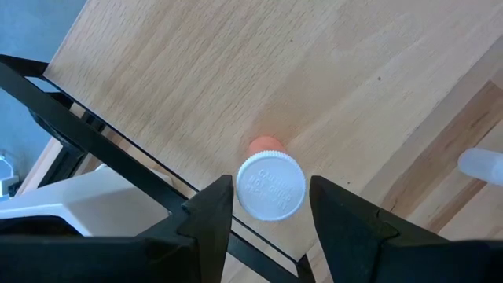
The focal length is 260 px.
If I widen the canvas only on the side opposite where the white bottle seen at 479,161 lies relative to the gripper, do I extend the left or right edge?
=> left
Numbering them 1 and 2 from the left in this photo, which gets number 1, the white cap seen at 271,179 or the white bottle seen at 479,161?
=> the white cap
